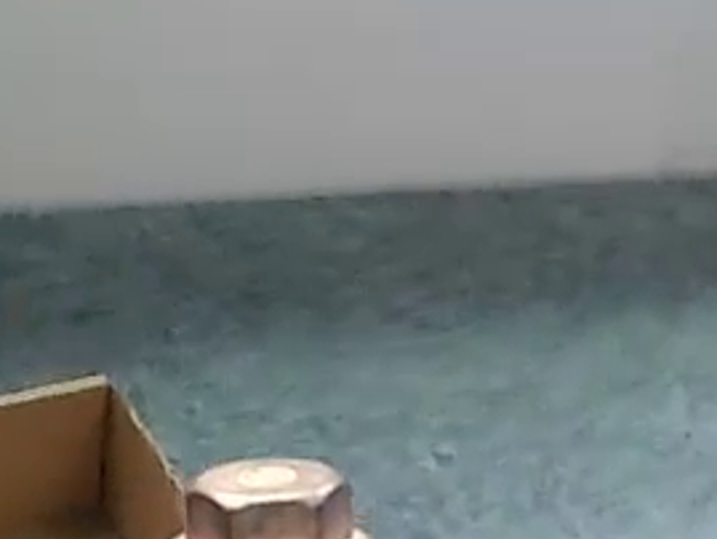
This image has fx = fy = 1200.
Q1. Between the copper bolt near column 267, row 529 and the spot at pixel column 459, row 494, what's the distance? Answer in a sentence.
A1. The estimated distance from the spot at pixel column 459, row 494 to the copper bolt near column 267, row 529 is 30.6 cm.

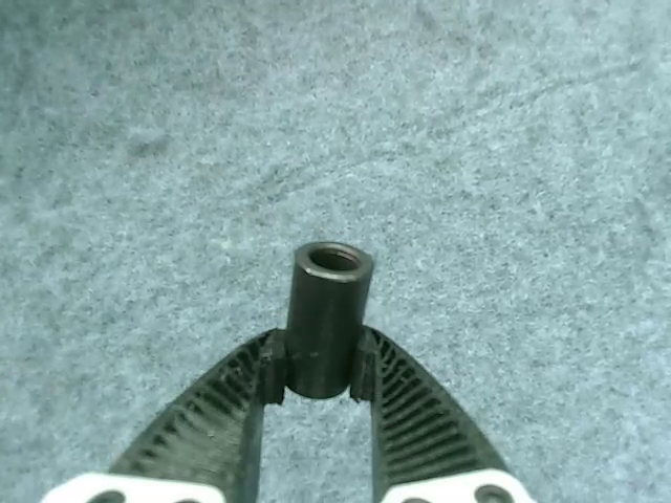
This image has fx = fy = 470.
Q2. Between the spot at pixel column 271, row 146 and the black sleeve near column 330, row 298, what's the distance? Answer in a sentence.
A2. The estimated distance from the black sleeve near column 330, row 298 to the spot at pixel column 271, row 146 is 10.4 cm.

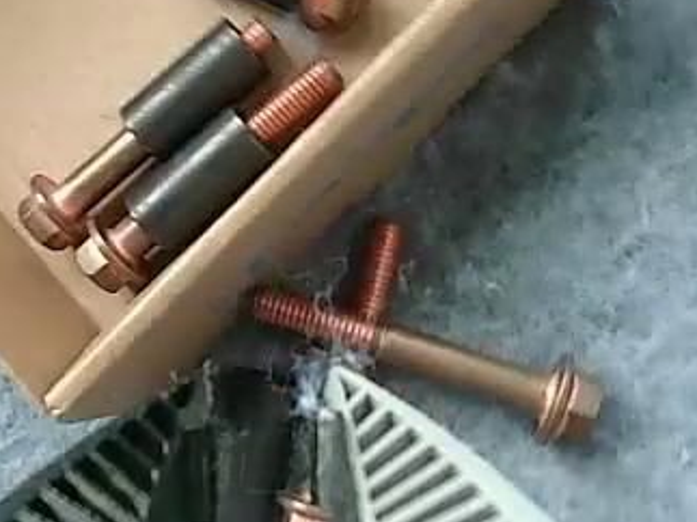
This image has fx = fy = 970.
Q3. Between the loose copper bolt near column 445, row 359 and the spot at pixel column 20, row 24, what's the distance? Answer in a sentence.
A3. The estimated distance from the spot at pixel column 20, row 24 to the loose copper bolt near column 445, row 359 is 14.4 cm.

